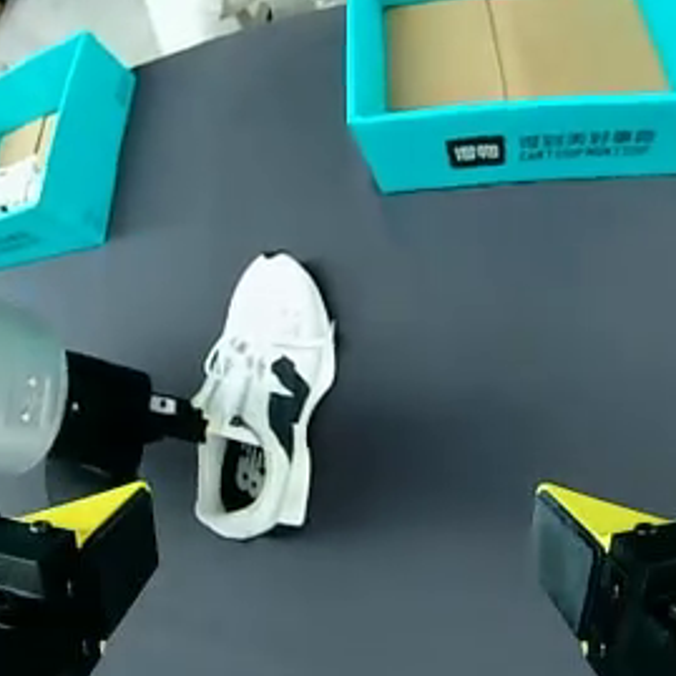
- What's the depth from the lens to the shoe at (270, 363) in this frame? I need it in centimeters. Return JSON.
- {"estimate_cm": 49.3}
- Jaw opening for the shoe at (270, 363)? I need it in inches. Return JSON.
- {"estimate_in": 4.4}
